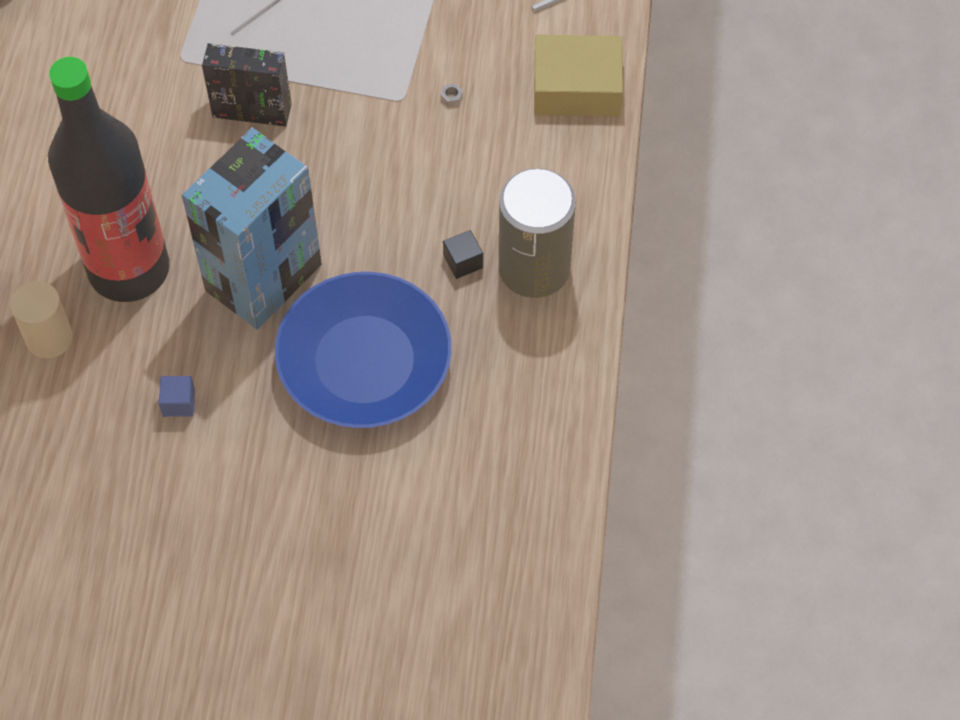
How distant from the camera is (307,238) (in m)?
1.77

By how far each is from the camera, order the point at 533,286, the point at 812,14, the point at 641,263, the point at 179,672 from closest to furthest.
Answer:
1. the point at 179,672
2. the point at 533,286
3. the point at 641,263
4. the point at 812,14

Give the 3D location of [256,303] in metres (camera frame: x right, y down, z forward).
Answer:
(-0.197, -0.050, 1.767)

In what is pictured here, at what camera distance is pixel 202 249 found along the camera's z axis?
1742mm

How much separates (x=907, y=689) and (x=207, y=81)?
3.973 ft

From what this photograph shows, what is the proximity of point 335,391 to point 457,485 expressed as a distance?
0.14 metres

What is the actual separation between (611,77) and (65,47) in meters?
0.53

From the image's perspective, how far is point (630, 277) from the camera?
9.076 feet

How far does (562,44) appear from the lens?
1901 mm

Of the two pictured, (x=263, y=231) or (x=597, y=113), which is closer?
(x=263, y=231)

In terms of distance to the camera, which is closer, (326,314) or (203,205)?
(203,205)

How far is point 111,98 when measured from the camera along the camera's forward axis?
192.1 centimetres

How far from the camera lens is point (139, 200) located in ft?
5.58

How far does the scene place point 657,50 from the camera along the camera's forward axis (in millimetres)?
2945

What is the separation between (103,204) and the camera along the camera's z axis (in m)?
1.67

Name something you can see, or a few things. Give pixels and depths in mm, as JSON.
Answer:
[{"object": "nut", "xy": [453, 100], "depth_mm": 1907}, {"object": "cube", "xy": [176, 396], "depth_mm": 1742}]

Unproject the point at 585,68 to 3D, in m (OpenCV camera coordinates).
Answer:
(0.099, -0.275, 1.888)

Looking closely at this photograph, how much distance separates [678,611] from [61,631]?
1.06 m
